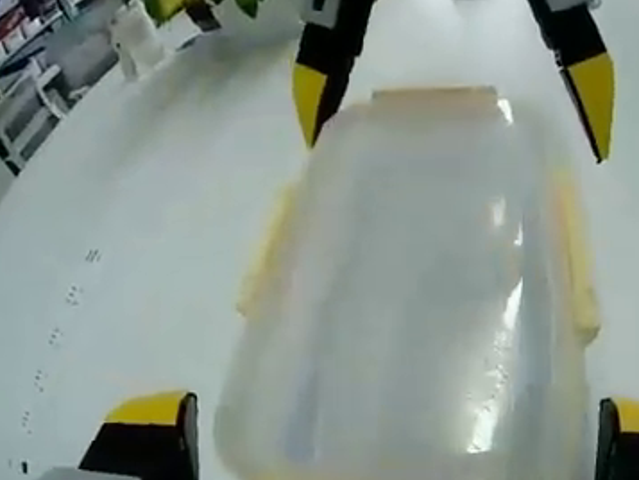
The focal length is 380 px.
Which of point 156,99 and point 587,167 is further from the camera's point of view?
point 156,99

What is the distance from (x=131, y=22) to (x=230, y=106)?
403mm

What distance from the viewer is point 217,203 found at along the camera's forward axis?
293 mm

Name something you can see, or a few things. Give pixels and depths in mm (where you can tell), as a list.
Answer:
- white table (101,249): 320 mm
- clear plastic container (407,303)

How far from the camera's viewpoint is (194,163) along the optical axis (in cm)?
34.3

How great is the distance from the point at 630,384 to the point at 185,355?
24.2 centimetres

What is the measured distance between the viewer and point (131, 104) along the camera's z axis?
54.6 cm

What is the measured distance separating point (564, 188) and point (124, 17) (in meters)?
0.74

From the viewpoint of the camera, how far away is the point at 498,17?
1.157ft

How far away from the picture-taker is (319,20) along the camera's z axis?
15.6 cm

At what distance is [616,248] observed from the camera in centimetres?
15.9

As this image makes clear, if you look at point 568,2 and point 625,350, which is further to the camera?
point 625,350

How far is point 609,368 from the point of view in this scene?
0.13 meters

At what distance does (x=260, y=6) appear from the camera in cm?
41.9

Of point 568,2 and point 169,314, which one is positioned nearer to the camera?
point 568,2

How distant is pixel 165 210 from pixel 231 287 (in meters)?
0.12

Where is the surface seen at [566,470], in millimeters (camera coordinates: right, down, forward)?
(94, 98, 110)

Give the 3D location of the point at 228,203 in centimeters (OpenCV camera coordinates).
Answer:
(-7.1, -2.7, 28.8)
